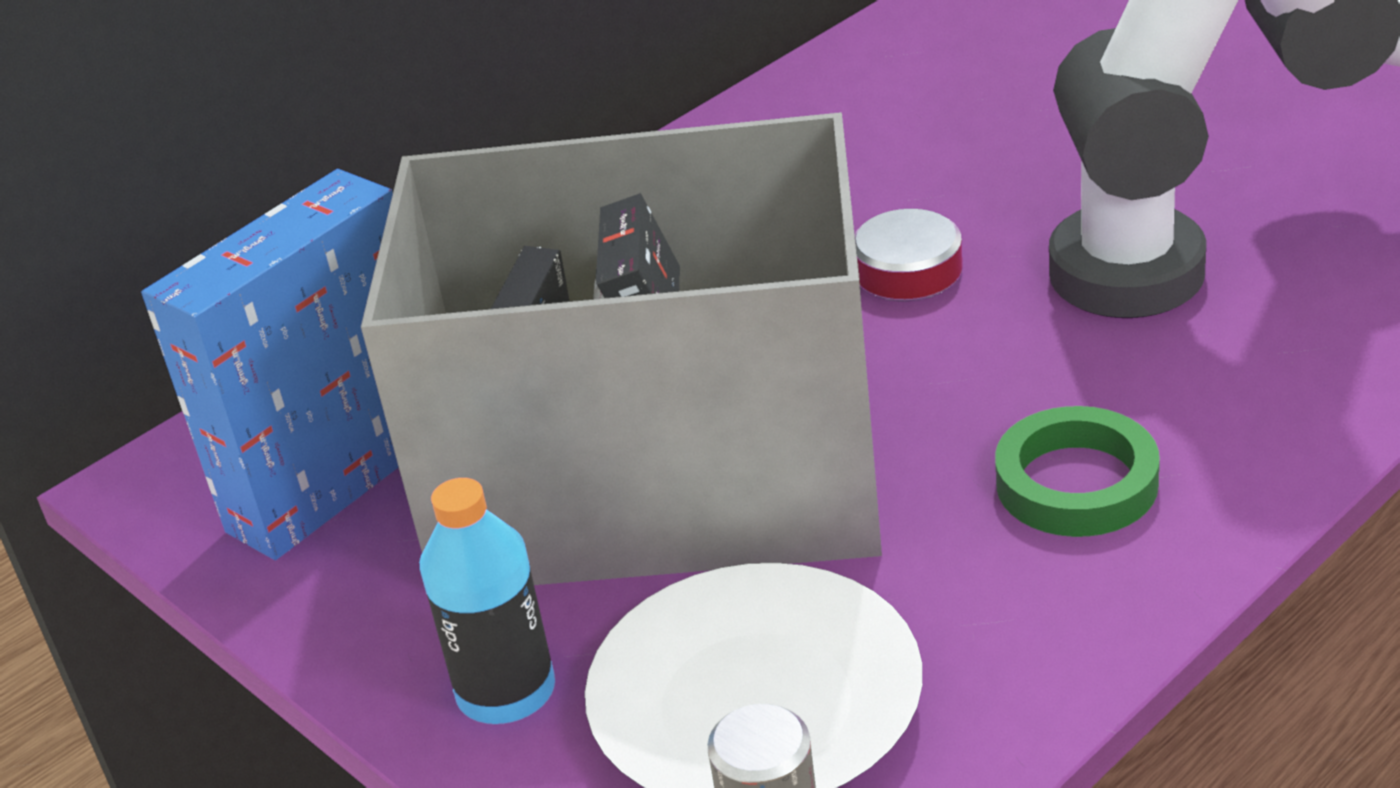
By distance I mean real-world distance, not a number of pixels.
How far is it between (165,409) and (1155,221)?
79.6 centimetres

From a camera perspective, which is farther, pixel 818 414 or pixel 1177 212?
pixel 1177 212

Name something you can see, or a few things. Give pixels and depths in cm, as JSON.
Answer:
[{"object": "bottle", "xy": [485, 608], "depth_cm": 117.5}, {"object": "plate", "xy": [752, 658], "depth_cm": 124.6}]

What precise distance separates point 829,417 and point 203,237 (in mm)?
602

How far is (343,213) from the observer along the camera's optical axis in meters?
1.33

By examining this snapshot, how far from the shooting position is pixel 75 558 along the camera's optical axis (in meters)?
1.61

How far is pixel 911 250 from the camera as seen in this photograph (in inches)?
60.23

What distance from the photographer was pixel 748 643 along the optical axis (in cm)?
125.7

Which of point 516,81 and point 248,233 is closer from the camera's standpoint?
point 248,233

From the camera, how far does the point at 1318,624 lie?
206.8cm

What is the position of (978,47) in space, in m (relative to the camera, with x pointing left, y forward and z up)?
(-0.257, 1.845, 0.320)

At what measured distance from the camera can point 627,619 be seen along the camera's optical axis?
4.130 feet

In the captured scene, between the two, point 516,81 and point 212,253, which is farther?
point 516,81

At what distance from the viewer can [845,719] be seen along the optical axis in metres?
1.20

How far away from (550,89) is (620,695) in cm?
73.6

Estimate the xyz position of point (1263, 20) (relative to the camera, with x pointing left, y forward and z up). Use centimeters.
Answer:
(-41.7, 147.9, 27.6)

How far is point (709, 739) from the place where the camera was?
3.363ft

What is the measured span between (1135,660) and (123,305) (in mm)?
825
